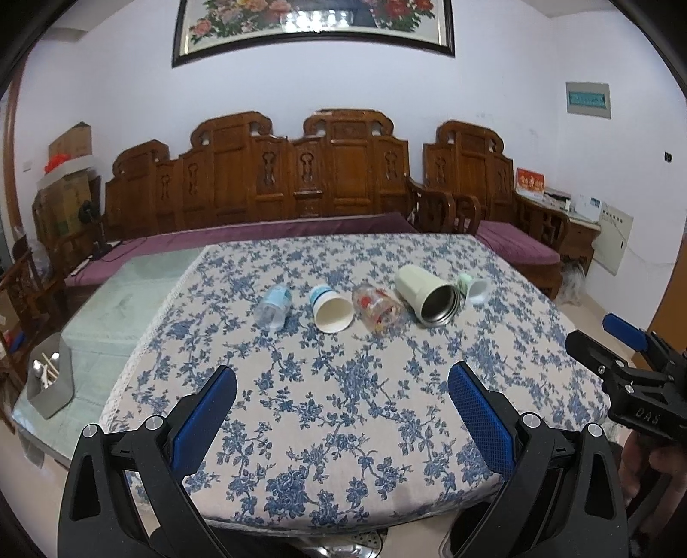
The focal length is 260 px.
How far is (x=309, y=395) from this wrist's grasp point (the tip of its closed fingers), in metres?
0.258

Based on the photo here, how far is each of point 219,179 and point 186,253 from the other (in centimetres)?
78.7

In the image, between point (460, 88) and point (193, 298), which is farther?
point (460, 88)

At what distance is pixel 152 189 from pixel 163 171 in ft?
0.489

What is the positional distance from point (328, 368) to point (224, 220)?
52.97 inches

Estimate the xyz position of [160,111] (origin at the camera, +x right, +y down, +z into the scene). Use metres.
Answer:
(-1.191, -1.176, 1.104)

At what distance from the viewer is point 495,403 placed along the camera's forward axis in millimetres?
79

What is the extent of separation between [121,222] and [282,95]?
138.2 cm

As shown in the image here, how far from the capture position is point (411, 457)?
0.888ft

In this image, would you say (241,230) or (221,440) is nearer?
(221,440)

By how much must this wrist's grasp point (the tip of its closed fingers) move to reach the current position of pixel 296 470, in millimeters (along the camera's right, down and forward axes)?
(-55, 176, 127)

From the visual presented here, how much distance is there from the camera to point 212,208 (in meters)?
1.391

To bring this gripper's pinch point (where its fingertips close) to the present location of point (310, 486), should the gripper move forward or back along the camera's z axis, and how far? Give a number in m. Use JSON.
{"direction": "forward", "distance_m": 0.108}

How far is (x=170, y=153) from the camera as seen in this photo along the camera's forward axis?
1.262 m

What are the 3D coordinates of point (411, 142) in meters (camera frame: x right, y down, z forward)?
(0.422, -0.919, 1.397)

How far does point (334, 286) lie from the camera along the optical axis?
60.7 centimetres

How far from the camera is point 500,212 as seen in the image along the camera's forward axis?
1510 millimetres

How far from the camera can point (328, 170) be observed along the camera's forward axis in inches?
55.16

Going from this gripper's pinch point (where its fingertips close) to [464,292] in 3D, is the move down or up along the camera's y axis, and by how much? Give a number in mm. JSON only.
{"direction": "up", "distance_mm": 34}

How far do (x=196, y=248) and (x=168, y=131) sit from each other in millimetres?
1127

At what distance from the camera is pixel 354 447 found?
286 mm

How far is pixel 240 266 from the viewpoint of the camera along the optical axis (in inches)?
27.65

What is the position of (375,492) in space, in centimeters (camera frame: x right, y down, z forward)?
(3.6, 22.6, 23.3)

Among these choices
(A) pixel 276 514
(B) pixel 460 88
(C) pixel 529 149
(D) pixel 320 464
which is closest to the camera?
(A) pixel 276 514

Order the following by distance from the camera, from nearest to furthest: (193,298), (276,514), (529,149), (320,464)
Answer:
(276,514), (320,464), (193,298), (529,149)

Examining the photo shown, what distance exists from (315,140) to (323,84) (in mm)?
372

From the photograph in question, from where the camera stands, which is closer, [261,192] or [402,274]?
[402,274]
